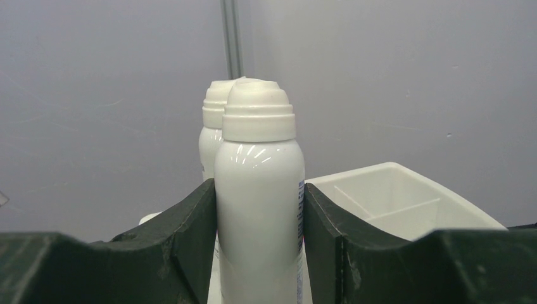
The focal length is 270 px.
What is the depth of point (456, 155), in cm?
42.1
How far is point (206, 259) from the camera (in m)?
0.110
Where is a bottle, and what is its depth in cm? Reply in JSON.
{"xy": [259, 158], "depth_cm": 11.0}
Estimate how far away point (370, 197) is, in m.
0.255
